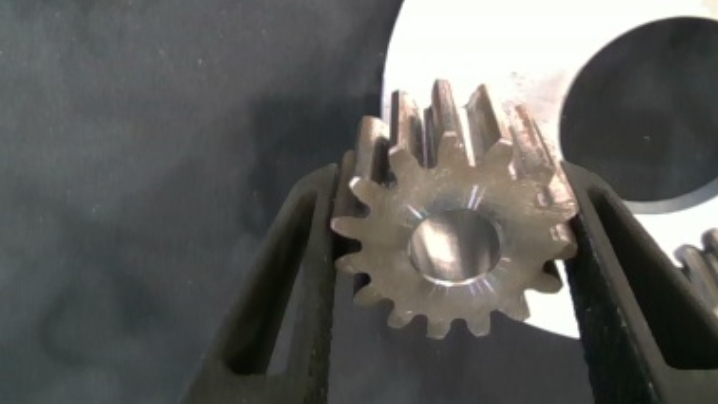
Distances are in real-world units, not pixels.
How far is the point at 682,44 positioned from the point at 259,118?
0.352 feet

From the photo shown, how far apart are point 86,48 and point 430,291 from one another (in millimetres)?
118

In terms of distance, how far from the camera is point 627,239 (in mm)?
96

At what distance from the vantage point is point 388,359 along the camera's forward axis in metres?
0.202

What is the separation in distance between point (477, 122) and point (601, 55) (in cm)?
5.9

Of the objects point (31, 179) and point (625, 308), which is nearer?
point (625, 308)

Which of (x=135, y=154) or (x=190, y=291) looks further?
(x=190, y=291)

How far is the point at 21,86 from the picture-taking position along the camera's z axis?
0.175 metres

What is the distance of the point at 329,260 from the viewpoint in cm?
9.9

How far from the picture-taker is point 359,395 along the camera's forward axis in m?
0.211

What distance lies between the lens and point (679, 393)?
0.230 ft

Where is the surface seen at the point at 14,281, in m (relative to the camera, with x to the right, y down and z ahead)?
(-0.115, 0.027, 0.211)

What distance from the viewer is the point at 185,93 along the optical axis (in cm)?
16.9

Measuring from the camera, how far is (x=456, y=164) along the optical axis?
0.316 feet

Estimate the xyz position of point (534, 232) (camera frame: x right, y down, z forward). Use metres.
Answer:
(0.029, 0.005, 0.100)

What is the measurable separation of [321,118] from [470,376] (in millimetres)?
98

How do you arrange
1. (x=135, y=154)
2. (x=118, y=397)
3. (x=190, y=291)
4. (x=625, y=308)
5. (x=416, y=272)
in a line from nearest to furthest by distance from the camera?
(x=625, y=308)
(x=416, y=272)
(x=135, y=154)
(x=190, y=291)
(x=118, y=397)
